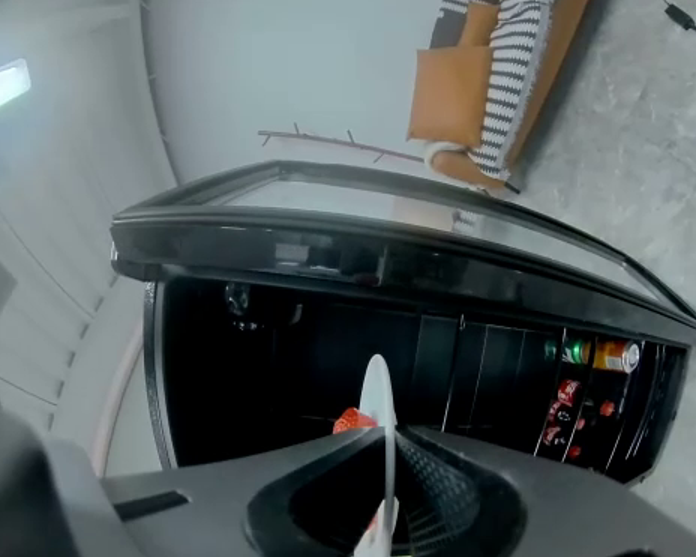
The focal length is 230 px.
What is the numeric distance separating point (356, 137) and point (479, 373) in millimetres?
1673

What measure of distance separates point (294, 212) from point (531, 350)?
625mm

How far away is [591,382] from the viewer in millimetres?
273

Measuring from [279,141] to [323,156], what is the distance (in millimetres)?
370

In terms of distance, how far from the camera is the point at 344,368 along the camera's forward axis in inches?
19.46

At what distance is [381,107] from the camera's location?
4.461ft

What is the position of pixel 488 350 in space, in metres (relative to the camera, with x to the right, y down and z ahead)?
(0.334, 0.166, 0.457)

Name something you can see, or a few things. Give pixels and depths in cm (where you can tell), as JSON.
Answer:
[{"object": "plate", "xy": [378, 391]}, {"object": "strawberry", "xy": [351, 424]}, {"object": "fridge door shelves", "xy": [594, 379], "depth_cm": 27.2}]

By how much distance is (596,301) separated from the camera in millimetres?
133

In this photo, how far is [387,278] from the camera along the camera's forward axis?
159 millimetres

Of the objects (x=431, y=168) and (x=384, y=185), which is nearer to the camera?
(x=384, y=185)

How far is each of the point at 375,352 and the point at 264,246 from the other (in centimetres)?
40.3

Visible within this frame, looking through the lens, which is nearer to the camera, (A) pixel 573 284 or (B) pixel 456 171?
(A) pixel 573 284

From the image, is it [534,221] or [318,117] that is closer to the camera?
[534,221]

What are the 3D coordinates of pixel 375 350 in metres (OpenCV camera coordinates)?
(0.061, 0.163, 0.493)

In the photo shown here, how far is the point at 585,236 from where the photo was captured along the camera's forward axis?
39.5cm

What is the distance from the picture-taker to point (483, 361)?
454 millimetres

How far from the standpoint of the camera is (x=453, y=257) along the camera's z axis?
5.67 inches
